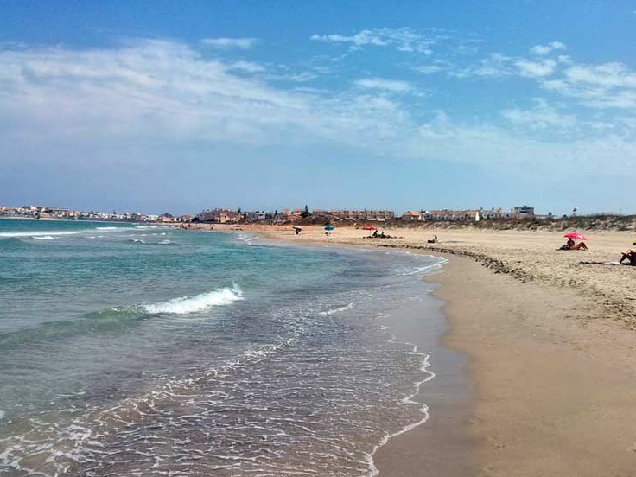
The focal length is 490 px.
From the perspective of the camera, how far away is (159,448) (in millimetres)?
4696

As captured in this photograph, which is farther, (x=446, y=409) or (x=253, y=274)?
(x=253, y=274)

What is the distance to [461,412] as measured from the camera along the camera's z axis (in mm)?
5439

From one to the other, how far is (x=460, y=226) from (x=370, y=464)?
245ft

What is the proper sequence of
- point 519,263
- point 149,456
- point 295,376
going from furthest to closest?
point 519,263 > point 295,376 > point 149,456

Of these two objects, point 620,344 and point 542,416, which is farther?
point 620,344

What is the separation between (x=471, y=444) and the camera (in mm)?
4573

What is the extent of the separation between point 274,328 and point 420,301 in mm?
5296

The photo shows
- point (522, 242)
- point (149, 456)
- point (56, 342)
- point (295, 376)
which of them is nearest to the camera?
point (149, 456)

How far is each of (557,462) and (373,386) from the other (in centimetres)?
271

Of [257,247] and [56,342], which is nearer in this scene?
[56,342]

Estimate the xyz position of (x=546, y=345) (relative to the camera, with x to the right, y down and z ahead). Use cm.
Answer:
(373, 175, 810)

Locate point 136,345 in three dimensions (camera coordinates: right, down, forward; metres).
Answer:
(-3.29, 1.94, 8.84)

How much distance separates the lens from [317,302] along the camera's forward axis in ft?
46.9

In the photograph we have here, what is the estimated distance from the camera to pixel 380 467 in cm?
419

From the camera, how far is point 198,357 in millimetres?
8090

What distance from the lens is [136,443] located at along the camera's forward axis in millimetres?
4796

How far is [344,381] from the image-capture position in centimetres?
670

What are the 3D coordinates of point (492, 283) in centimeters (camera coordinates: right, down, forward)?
(589, 151, 1669)

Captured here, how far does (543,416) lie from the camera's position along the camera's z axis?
5.13 metres

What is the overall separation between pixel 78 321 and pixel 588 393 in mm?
9819

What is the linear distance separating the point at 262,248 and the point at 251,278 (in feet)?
76.4

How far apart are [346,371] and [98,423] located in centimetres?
341
